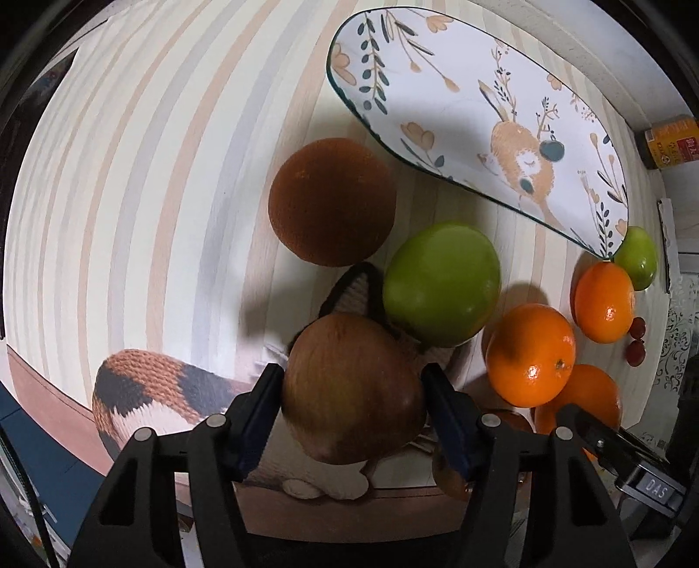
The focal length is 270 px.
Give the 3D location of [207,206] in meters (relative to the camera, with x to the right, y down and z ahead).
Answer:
(-0.069, -0.044, 0.109)

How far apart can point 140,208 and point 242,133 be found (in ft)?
0.22

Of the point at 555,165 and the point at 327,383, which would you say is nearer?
the point at 327,383

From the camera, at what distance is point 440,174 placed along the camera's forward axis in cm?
11.3

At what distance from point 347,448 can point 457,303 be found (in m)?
0.07

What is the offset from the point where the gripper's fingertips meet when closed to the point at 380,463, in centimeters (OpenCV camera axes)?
(1.7, 6.0, 0.1)

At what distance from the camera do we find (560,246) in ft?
0.43

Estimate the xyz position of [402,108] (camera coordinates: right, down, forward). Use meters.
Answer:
(0.026, -0.095, 0.108)

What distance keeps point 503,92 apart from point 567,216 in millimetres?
91

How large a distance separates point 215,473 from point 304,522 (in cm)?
13.5

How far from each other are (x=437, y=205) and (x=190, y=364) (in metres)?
0.15

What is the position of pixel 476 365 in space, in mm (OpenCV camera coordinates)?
(69, 38, 132)

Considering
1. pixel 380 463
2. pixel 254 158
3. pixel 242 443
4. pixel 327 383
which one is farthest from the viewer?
pixel 380 463

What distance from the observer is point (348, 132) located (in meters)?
0.11

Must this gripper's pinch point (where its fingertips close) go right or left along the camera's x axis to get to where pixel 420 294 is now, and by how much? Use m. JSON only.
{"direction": "right", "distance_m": 0.025}

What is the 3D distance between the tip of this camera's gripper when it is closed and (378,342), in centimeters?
3.8

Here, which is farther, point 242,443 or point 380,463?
point 380,463

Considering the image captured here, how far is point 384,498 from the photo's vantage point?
134 mm

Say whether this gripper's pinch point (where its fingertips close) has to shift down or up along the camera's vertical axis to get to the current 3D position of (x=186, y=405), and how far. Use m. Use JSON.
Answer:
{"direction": "down", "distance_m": 0.023}

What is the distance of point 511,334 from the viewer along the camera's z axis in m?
0.11

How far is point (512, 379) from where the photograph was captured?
0.10 meters

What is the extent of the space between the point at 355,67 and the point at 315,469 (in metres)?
0.22

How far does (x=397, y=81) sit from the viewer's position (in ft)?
0.35

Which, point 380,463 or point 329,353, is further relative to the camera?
point 380,463

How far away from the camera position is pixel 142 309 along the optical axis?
0.11 metres

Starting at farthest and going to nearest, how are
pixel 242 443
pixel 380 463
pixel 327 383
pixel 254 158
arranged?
pixel 380 463 → pixel 254 158 → pixel 327 383 → pixel 242 443

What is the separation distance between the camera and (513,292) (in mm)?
131
